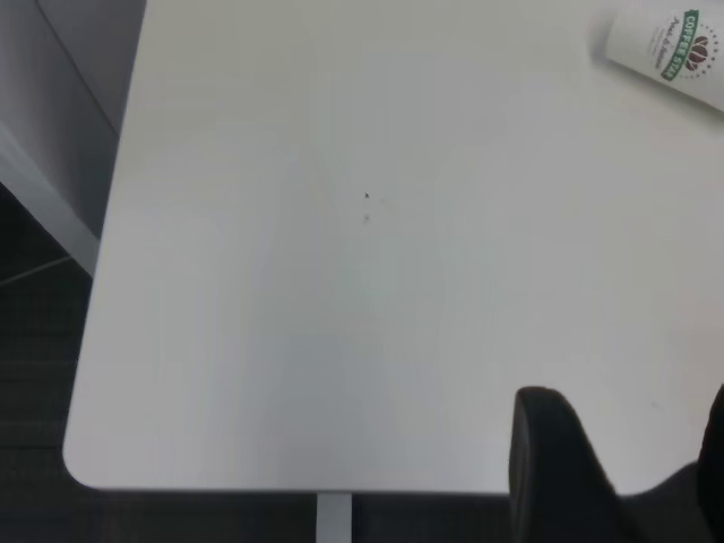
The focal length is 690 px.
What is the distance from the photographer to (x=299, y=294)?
1.755 ft

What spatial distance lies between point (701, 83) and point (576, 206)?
0.445 feet

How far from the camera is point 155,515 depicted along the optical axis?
123.4 centimetres

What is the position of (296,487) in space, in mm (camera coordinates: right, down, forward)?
(-50, 142, 477)

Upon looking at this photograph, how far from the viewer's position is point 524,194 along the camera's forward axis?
0.563 meters

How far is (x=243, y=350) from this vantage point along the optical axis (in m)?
0.518

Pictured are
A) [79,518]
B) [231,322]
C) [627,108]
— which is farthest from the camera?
[79,518]

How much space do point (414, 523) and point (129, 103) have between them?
2.892 ft

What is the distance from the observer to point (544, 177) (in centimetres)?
56.9

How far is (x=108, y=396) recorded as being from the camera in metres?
0.508

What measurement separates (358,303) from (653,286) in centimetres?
22.3

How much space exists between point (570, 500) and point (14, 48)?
1.978 ft

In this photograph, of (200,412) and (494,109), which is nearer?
(200,412)

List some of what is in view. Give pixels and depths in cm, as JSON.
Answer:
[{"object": "worktop", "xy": [284, 339], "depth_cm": 52.0}]

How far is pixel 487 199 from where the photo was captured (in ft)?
1.844

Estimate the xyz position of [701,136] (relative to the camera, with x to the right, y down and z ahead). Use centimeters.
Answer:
(27.5, -11.9, 57.9)

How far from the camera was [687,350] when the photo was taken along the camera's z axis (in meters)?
0.506

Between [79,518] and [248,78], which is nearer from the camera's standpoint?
[248,78]
